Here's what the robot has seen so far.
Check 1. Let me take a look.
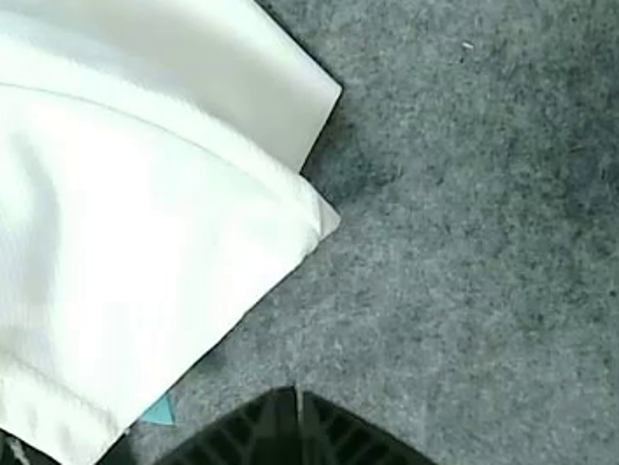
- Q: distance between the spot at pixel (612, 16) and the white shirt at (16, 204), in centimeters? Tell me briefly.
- Close to 18.0 cm.
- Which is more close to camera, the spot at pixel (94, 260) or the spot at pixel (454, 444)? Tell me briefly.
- Looks like the spot at pixel (94, 260).
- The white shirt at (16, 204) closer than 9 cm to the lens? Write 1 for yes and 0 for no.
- 0
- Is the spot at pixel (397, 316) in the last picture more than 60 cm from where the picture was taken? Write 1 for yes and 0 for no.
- 0
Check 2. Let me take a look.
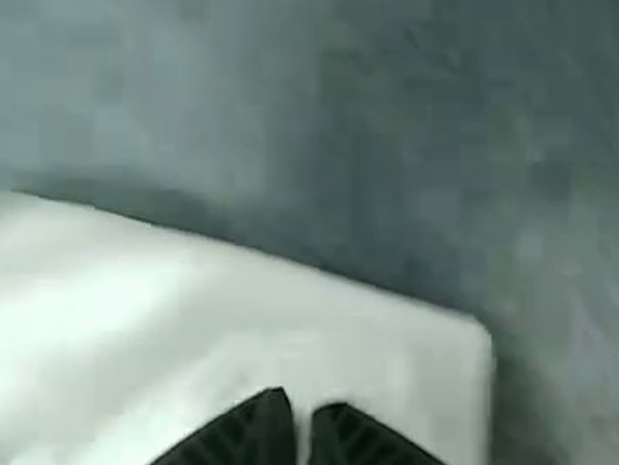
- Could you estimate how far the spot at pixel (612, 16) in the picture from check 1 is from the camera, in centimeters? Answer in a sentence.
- I'd say 24.2 cm.
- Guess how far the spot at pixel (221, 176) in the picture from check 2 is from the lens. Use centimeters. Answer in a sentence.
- I'd estimate 18.1 cm.
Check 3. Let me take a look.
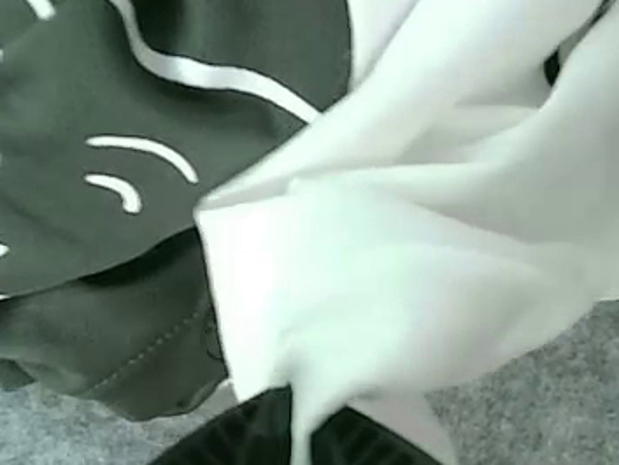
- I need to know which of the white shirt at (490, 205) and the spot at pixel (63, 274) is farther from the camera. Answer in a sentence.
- The spot at pixel (63, 274), it's more distant.
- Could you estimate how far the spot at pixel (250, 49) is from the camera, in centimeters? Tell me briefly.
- 14.3 cm or so.
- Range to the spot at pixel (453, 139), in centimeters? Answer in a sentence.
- The spot at pixel (453, 139) sits about 14.3 cm away.
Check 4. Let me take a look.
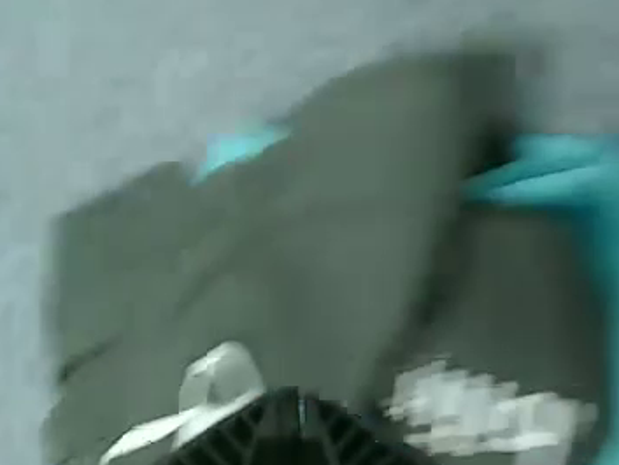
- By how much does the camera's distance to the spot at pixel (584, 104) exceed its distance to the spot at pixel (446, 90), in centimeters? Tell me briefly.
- 4.1 cm farther.
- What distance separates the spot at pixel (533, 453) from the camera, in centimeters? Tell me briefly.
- About 18.8 cm from the camera.
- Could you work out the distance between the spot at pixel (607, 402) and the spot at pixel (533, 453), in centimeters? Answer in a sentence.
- They're about 2.9 cm apart.
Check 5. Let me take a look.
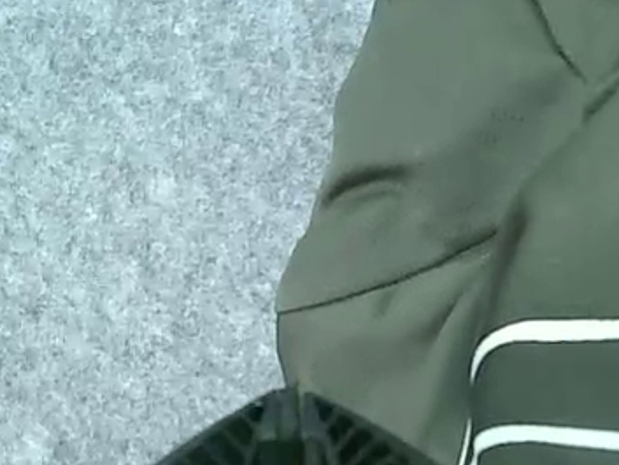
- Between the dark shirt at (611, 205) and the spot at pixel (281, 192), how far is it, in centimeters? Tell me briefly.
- Straight line: 11.2 cm.
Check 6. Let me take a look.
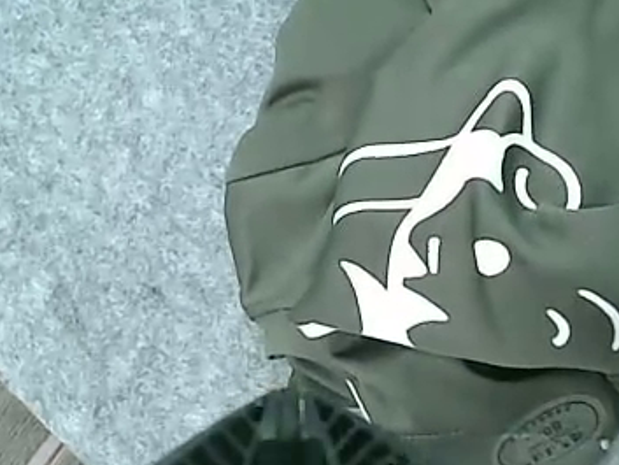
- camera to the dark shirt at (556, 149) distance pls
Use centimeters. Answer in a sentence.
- The camera is 20.2 cm from the dark shirt at (556, 149).
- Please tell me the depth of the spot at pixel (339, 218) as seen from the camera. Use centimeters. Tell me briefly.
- 22.7 cm, roughly.
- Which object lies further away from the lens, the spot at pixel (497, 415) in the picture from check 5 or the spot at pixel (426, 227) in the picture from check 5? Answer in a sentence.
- The spot at pixel (426, 227) in the picture from check 5, it's more distant.
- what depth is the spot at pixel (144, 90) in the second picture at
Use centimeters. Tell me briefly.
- About 18.2 cm from the camera.
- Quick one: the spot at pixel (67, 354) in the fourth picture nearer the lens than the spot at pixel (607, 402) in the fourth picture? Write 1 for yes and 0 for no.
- 0
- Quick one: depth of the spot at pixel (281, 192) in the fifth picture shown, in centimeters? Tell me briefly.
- Maybe 22.8 cm.
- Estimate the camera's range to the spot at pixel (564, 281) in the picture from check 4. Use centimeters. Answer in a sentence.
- The spot at pixel (564, 281) in the picture from check 4 sits about 20.4 cm away.
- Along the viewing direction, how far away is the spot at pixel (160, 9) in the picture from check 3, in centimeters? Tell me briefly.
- 14.0 cm.
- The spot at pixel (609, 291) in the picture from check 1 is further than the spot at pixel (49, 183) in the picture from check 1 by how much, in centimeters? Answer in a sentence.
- It's 3.7 cm farther away.
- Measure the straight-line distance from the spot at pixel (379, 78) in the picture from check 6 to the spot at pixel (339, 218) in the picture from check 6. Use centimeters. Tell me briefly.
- ~4.3 cm
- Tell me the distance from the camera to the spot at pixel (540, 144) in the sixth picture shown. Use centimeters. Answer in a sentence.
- It's about 20.4 cm away.
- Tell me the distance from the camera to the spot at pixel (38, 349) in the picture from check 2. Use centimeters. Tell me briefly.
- Somewhere near 16.9 cm.
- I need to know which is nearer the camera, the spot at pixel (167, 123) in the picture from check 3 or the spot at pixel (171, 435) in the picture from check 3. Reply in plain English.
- Closer: the spot at pixel (167, 123) in the picture from check 3
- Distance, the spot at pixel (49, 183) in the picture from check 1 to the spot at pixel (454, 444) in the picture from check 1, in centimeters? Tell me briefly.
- Just about 14.2 cm.
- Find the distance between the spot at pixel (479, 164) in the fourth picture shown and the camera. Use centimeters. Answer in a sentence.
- Its depth is about 21.4 cm.
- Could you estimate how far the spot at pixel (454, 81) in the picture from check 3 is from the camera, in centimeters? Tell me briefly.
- Close to 13.6 cm.
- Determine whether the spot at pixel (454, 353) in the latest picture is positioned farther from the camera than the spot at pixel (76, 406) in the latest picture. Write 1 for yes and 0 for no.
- 0
